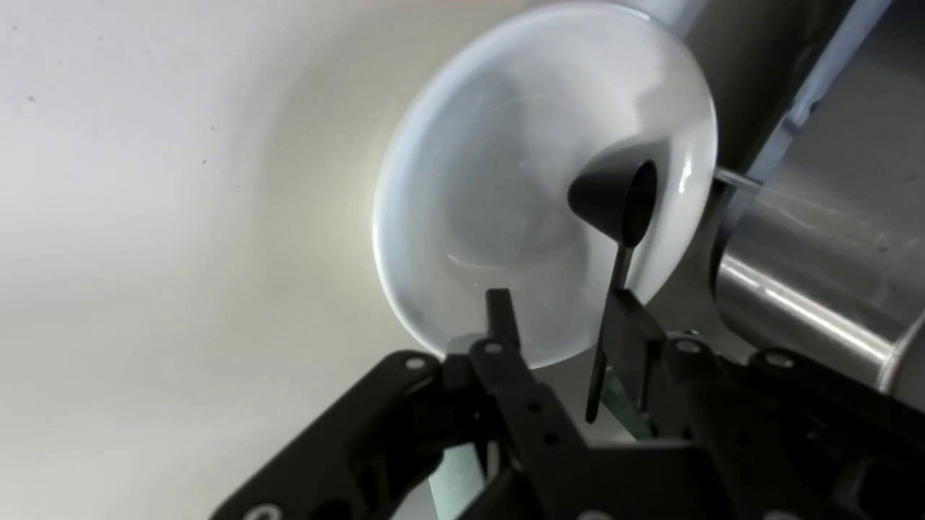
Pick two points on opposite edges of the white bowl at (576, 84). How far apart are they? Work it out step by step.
Actual size: about 13.8 cm
Opposite edges: (392, 306), (695, 63)
Size in the image = sqrt((695 - 392)^2 + (306 - 63)^2) = 388 px
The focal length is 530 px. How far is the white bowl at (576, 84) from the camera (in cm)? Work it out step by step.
Depth = focal length * actual size / size in the image = 530 * 13.8 / 388 = 18.9 cm
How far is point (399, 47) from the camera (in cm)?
17.5
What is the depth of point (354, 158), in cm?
18.6
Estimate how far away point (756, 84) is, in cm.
24.9
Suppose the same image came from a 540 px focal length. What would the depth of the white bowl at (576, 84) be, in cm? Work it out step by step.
Depth = focal length * actual size / size in the image = 540 * 13.8 / 388 = 19.2 cm
